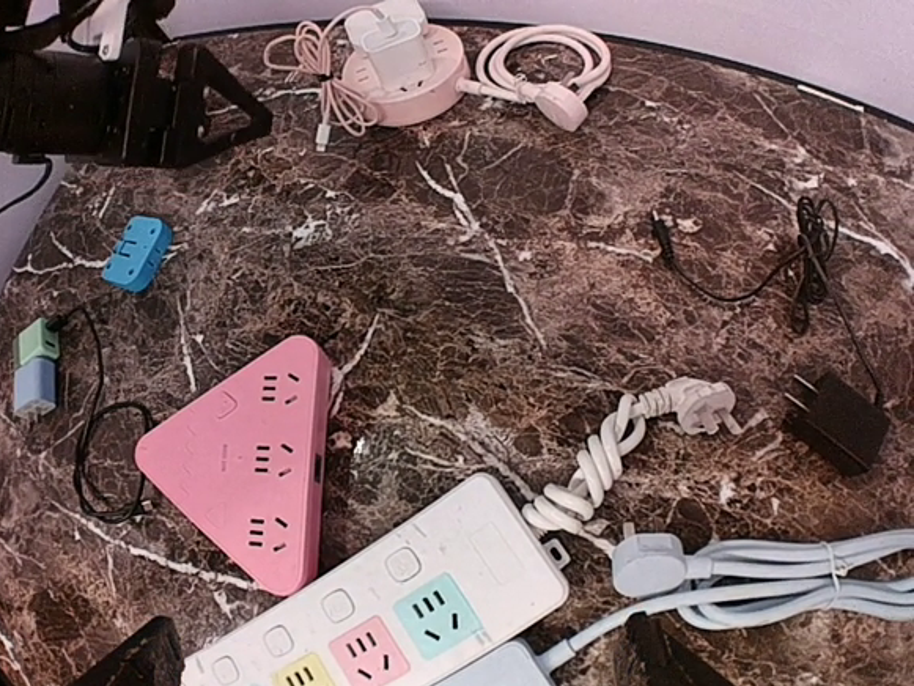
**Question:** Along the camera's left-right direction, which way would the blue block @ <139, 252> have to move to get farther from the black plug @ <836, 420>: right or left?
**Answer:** left

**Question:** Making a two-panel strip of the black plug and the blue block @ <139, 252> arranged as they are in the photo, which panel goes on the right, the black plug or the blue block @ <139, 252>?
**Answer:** the black plug

